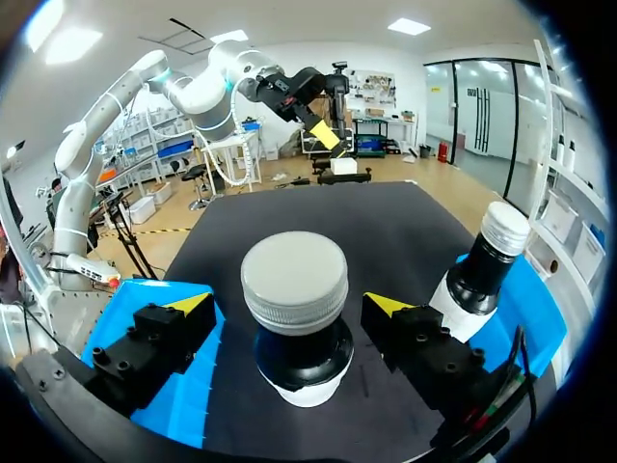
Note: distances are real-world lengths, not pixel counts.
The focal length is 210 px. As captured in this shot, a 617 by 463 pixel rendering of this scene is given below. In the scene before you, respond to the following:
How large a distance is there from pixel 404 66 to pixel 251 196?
15.840 ft

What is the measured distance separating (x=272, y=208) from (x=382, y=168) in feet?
9.684

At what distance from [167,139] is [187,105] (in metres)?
4.181

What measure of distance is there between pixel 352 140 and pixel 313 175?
4.083 feet

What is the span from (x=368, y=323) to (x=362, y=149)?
12.969ft

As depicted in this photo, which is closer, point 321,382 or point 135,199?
point 321,382

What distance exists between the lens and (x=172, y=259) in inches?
58.72

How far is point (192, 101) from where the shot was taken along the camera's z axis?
12.00 inches

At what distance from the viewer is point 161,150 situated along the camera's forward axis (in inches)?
129.45

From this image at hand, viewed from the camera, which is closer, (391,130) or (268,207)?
(268,207)

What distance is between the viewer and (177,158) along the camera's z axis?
3.462 metres

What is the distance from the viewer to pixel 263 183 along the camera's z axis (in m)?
2.762

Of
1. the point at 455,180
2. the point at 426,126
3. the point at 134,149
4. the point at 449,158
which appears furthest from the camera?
the point at 426,126

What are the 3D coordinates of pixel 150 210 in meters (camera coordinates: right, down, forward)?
(-1.948, -0.201, 2.208)

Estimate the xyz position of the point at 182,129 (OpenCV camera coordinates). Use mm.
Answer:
(-2215, -1862, 3182)

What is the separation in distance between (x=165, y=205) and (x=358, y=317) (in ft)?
9.780

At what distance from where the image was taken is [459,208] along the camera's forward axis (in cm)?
182.9

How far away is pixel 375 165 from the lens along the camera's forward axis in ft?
10.143

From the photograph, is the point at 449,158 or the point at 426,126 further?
the point at 426,126

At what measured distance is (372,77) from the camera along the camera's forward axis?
320.2cm

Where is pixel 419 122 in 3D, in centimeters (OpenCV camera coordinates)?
(284.1, -238.6, 366.3)

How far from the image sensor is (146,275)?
123.0 centimetres

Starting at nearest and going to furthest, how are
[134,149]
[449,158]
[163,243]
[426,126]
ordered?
[163,243] < [134,149] < [449,158] < [426,126]
